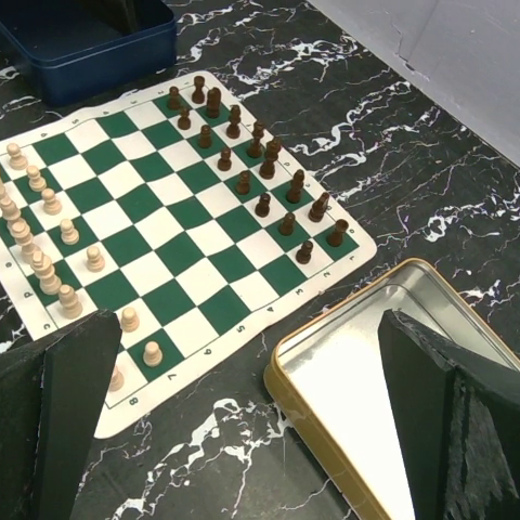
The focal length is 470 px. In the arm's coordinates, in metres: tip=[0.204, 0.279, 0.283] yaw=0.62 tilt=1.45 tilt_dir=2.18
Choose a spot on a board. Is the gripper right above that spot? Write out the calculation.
Board: pixel (210, 278)
Where the gripper would land: (210, 470)
Offset right in the picture ≈ -0.011 m
Offset up in the picture ≈ 0.171 m
Picture right, in the arm's axes = (cos(yaw), sin(yaw)) = (cos(0.62), sin(0.62)) = (0.814, 0.581)
Picture up, in the arm's axes = (-sin(yaw), cos(yaw)) = (-0.581, 0.814)
Move = offset right × picture right + offset up × picture up = -0.011 × (0.814, 0.581) + 0.171 × (-0.581, 0.814) = (-0.108, 0.133) m
New position = tip + move = (0.204, 0.279) + (-0.108, 0.133) = (0.096, 0.412) m
Distance to move = √((-0.108)² + 0.133²) = 0.171 m
Lined up (within 0.02 m)? 0.171 ≥ 0.02, so no
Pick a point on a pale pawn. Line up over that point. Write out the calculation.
Pale pawn: pixel (15, 157)
Where the gripper would land: (210, 470)
Offset right in the picture ≈ -0.219 m
Offset up in the picture ≈ 0.290 m
Picture right, in the arm's axes = (cos(yaw), sin(yaw)) = (cos(0.62), sin(0.62)) = (0.814, 0.581)
Picture up, in the arm's axes = (-sin(yaw), cos(yaw)) = (-0.581, 0.814)
Move = offset right × picture right + offset up × picture up = -0.219 × (0.814, 0.581) + 0.290 × (-0.581, 0.814) = (-0.347, 0.109) m
New position = tip + move = (0.204, 0.279) + (-0.347, 0.109) = (-0.143, 0.388) m
Distance to move = √((-0.347)² + 0.109²) = 0.364 m
Lined up before the move (within 0.02 m)? 0.364 ≥ 0.02, so no
